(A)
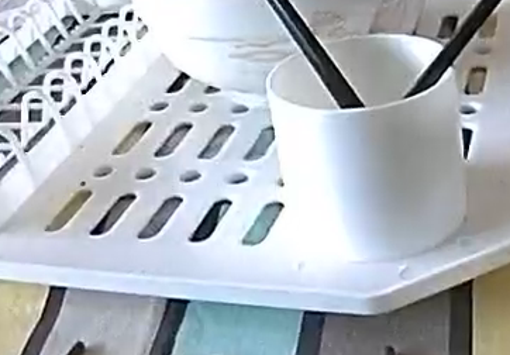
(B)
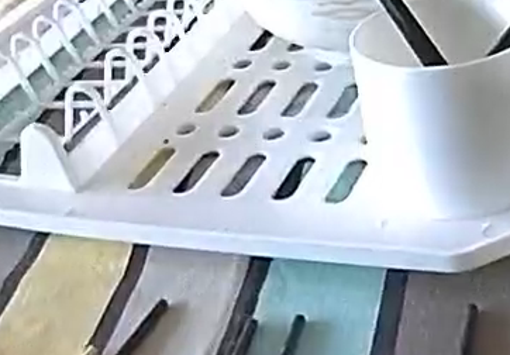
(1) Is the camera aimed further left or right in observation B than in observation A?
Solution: left
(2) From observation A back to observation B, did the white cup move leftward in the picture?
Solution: no
